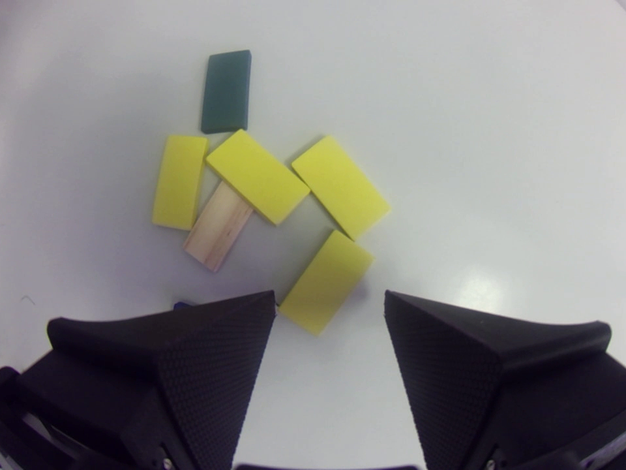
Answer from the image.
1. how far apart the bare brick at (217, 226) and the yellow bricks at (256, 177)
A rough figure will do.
About 3 cm.
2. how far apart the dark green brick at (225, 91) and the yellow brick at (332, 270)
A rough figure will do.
About 9 cm.
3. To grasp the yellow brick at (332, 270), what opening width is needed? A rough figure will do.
About 2 cm.
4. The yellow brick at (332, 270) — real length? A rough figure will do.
About 4 cm.
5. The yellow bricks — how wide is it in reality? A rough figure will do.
About 2 cm.
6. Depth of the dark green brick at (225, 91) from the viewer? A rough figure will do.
About 12 cm.
